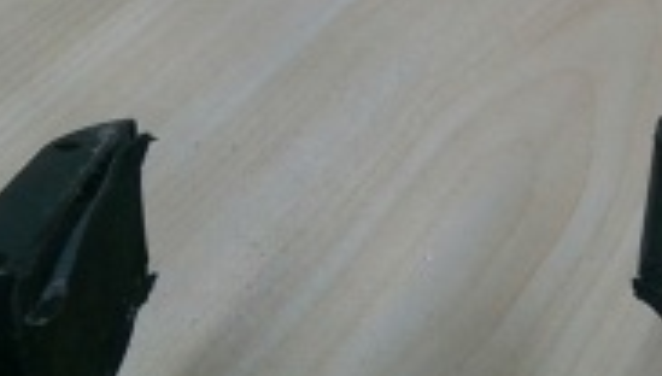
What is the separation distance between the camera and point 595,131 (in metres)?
0.147

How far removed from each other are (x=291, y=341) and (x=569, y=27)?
89mm

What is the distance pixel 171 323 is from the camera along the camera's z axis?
0.409 ft

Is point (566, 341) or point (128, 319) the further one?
point (566, 341)

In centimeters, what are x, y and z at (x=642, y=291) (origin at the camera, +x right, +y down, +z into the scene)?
(4.0, 1.3, 10.3)

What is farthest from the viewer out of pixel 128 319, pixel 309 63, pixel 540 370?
pixel 309 63

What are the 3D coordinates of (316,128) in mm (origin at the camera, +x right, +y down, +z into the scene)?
(-3, -11, 145)

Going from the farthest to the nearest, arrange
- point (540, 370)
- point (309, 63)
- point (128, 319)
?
point (309, 63), point (540, 370), point (128, 319)

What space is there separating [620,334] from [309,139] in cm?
6.2

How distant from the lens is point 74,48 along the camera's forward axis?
153 mm

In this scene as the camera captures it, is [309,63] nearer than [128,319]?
No

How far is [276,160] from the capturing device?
14.1 cm

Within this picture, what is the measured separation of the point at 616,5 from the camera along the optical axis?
6.53 inches

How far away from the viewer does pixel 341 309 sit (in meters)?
0.127

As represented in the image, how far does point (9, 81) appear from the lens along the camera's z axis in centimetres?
14.8

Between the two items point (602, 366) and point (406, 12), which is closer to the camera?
point (602, 366)

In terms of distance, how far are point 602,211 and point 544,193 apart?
0.010 meters

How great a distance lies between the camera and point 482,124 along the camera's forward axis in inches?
5.80

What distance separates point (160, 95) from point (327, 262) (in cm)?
4.6

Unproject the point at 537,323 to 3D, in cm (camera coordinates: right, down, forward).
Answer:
(3.3, 2.1, 12.7)

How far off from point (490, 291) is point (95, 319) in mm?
70

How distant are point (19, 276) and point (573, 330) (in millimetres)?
90

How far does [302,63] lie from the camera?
153mm
